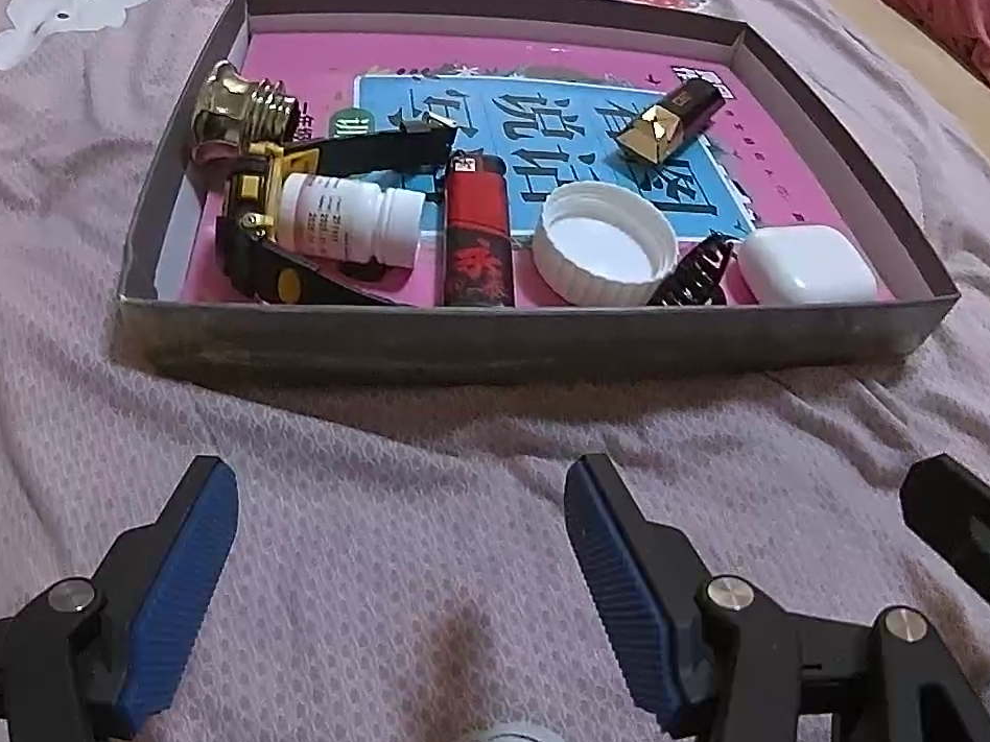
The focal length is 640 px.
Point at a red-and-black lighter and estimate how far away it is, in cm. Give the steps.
Position in the image: (478, 213)
Opposite edges: (445, 229), (509, 229)
Apparent size = 509 - 445 = 64 px
Actual size: about 2.2 cm
Distance from the camera = focal length * actual size / apparent size = 640 * 2.2 / 64 = 22.0 cm
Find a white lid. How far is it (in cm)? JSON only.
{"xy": [607, 245], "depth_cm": 21.3}
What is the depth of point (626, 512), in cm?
9.5
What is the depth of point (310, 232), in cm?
19.9
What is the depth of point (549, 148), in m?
0.26
